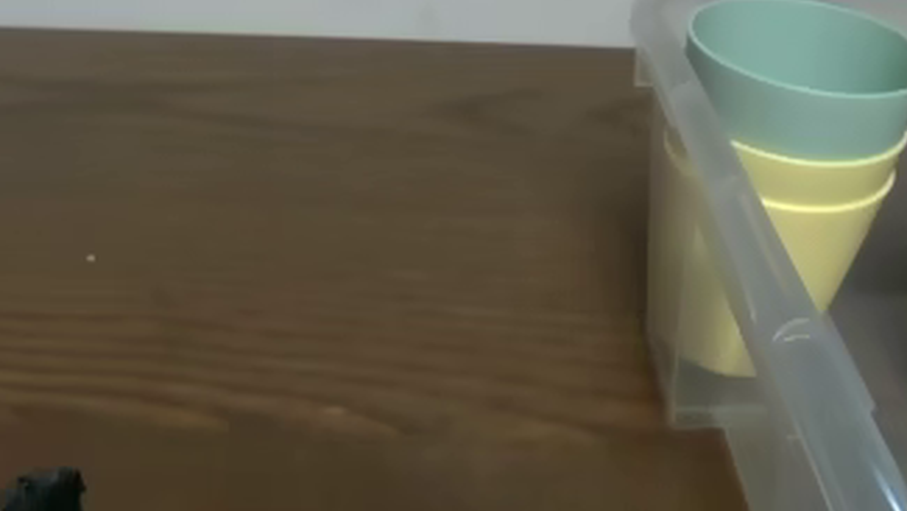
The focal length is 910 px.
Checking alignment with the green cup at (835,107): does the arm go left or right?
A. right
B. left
A

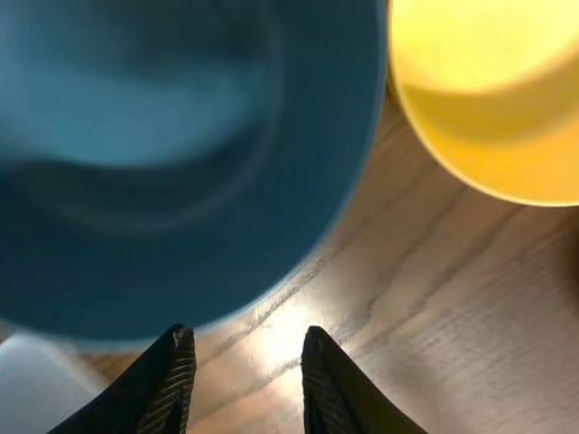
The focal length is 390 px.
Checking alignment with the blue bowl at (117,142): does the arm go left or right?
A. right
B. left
B

